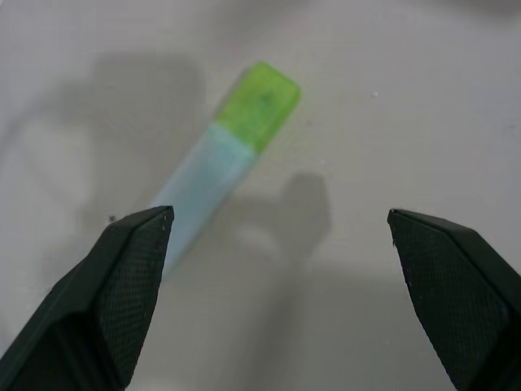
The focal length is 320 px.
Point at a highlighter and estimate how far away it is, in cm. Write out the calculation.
Position in the image: (229, 152)
Edge pixels: (191, 150), (237, 184)
Apparent size = sqrt((237 - 191)^2 + (184 - 150)^2) = 57 px
Real size ≈ 2.6 cm
Depth = focal length * real size / apparent size = 320 * 2.6 / 57 = 14.6 cm
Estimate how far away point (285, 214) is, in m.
0.14
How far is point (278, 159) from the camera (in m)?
0.14
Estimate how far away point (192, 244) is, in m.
0.14
